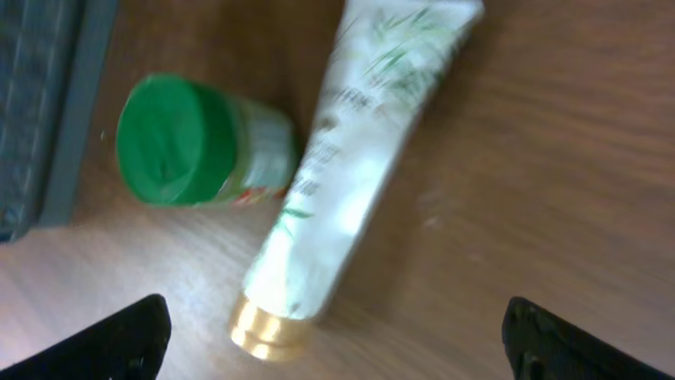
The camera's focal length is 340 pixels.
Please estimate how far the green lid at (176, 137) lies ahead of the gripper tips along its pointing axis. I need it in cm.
about 8.9 centimetres

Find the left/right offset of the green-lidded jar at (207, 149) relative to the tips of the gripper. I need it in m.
left by 0.060 metres

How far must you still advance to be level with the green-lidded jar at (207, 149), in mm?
about 82 millimetres

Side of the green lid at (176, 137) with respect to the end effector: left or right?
left

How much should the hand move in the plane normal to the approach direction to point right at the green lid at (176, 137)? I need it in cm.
left by 7.7 centimetres; up by 2.5 centimetres

